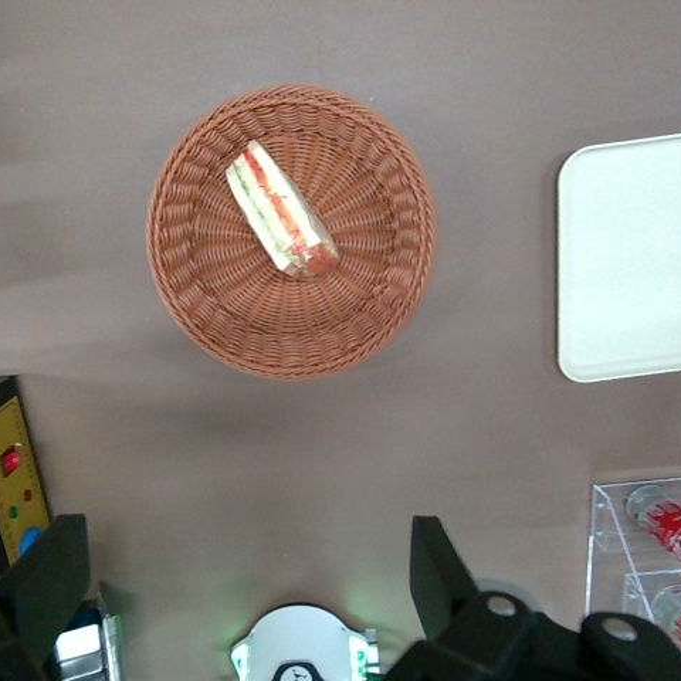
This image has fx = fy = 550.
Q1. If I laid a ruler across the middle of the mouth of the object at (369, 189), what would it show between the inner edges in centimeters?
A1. 27.4 centimeters

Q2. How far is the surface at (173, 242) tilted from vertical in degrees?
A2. 33°

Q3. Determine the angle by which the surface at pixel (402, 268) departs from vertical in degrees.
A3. 34°

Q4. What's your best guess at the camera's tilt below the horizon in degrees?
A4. 74°

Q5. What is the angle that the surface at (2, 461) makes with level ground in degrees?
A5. 90°

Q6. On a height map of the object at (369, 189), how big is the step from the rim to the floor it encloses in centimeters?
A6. 4.6 centimeters

